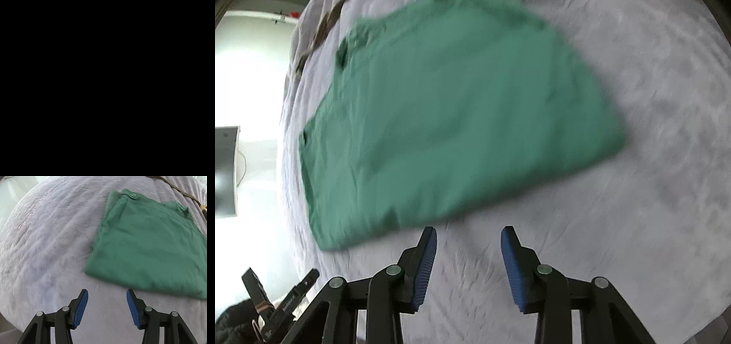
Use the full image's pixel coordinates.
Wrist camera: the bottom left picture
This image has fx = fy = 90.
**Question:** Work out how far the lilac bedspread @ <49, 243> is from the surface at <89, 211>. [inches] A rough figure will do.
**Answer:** 5 inches

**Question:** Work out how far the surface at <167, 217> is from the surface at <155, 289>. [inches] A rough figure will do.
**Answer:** 9 inches

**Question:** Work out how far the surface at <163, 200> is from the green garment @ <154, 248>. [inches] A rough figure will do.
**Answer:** 11 inches

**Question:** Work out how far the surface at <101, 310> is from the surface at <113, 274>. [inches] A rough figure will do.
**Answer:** 3 inches

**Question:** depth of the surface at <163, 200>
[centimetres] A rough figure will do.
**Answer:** 27 centimetres

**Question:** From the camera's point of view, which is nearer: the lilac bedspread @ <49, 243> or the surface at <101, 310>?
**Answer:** The surface at <101, 310>

